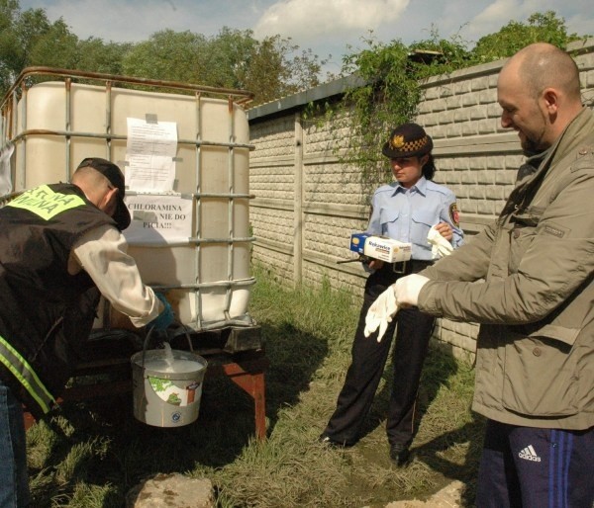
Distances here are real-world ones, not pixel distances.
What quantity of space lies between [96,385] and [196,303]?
67cm

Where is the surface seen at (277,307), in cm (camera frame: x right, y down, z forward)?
(-23, 64, 690)

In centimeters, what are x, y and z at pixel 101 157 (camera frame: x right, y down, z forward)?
(-96, -47, 287)

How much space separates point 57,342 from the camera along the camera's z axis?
7.22 ft

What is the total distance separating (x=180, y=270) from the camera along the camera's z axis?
3111 millimetres

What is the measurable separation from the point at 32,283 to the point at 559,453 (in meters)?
1.84

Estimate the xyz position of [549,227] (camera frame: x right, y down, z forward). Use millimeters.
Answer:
(726, -75, 1675)

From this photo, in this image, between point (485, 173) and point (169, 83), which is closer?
point (169, 83)

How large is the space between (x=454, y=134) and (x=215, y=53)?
3357 centimetres

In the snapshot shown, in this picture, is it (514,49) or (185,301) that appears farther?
(514,49)

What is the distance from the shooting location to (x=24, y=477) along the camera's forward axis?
2178 millimetres

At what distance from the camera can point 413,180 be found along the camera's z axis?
3596 millimetres

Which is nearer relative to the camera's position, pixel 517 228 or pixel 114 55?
pixel 517 228

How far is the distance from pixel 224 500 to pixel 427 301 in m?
1.72

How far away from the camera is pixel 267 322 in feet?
20.7

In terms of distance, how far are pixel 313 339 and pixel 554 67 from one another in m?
4.20

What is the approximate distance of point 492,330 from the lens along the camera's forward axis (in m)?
1.94

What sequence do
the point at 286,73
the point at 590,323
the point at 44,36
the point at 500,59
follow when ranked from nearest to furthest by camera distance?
the point at 590,323, the point at 500,59, the point at 286,73, the point at 44,36

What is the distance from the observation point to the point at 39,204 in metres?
2.17

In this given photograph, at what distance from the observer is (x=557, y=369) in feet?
5.71

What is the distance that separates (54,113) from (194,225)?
866mm

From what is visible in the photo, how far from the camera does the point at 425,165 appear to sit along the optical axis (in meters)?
3.72

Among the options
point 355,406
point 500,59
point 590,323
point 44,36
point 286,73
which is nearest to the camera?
point 590,323
